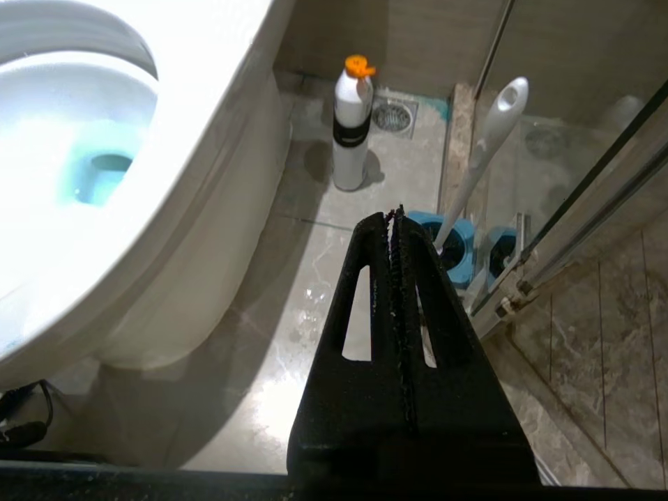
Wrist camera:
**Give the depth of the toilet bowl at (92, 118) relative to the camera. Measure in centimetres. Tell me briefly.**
The toilet bowl at (92, 118) sits 56.2 centimetres from the camera.

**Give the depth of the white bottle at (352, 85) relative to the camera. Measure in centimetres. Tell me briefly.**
The white bottle at (352, 85) sits 64.4 centimetres from the camera.

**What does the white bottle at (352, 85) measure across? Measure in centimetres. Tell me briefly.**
The white bottle at (352, 85) has a width of 5.7 centimetres.

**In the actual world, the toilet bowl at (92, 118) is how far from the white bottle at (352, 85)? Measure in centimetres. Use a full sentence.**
A straight line from the toilet bowl at (92, 118) to the white bottle at (352, 85) would be 34.5 centimetres long.

